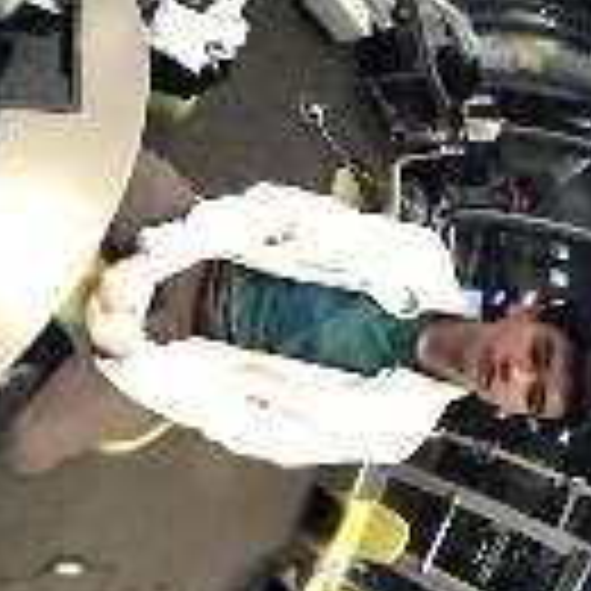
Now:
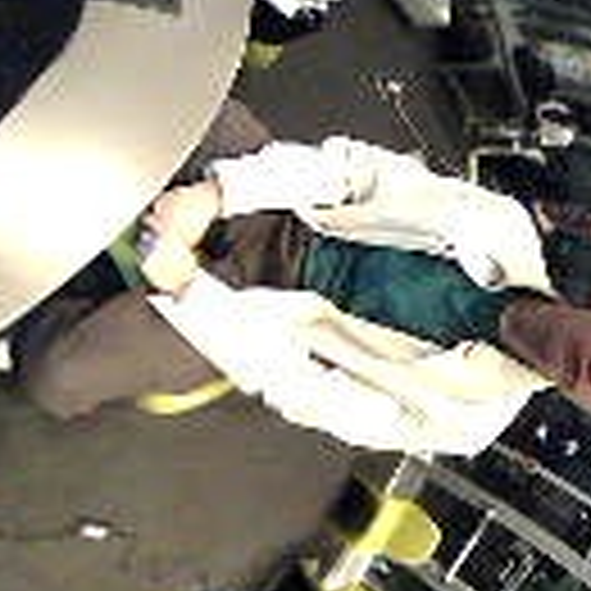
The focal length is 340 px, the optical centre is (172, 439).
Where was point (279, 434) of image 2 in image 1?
[233, 461]
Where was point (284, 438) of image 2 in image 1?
[239, 463]
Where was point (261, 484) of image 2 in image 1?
[227, 504]
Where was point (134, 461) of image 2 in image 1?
[100, 497]
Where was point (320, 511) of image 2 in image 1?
[289, 522]
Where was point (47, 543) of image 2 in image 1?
[27, 584]
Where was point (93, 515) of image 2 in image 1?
[67, 554]
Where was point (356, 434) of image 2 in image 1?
[296, 459]
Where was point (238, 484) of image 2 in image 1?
[205, 507]
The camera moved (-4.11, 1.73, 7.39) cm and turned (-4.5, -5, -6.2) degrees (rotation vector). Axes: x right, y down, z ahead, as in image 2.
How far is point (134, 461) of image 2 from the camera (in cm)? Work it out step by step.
Match in image 1: (100, 497)
Lens distortion: small
Without the rotation = (100, 497) rotated by (4.5, 5, 6.2) degrees = (127, 463)
Shift in x = 127 - 134 = -7 px, too small to triangulate
Depth ~ 135.0 cm
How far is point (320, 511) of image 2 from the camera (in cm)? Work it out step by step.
Match in image 1: (289, 522)
Lens distortion: too large to triangulate
Depth ~ 240.9 cm
